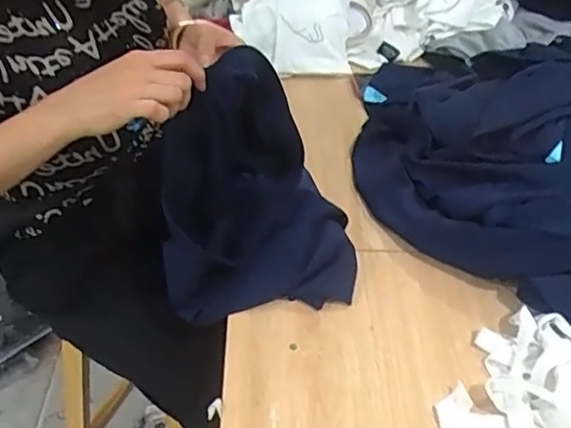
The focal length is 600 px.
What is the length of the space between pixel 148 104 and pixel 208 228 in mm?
210

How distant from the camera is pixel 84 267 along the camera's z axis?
0.74 meters

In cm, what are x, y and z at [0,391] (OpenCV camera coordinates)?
(-66.3, 41.2, 140.0)

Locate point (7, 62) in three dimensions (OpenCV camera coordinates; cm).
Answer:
(-26.5, -14.5, 57.3)

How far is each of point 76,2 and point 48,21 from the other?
0.130ft

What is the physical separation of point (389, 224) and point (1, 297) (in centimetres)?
100.9

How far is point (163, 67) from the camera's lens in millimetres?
550

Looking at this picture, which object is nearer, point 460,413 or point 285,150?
point 460,413

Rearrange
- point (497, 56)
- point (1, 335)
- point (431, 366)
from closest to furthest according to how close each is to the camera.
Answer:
point (431, 366) < point (497, 56) < point (1, 335)

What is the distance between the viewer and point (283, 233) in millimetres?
706

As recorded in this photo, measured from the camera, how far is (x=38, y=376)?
1425 millimetres

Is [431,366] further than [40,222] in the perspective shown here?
No

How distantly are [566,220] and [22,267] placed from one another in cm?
64.6

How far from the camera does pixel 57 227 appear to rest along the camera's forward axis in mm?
753

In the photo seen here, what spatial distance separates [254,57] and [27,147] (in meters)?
0.25

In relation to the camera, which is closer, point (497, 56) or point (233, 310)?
point (233, 310)

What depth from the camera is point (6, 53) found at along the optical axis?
0.57 m

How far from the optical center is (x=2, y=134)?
1.783 ft

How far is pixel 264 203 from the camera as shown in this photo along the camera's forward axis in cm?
71.8

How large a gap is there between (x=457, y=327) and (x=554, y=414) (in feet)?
0.44

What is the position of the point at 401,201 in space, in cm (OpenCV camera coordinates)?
(15.3, -1.7, 79.3)

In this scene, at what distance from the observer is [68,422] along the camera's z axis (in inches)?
53.71

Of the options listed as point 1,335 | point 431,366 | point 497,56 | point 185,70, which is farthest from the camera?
point 1,335
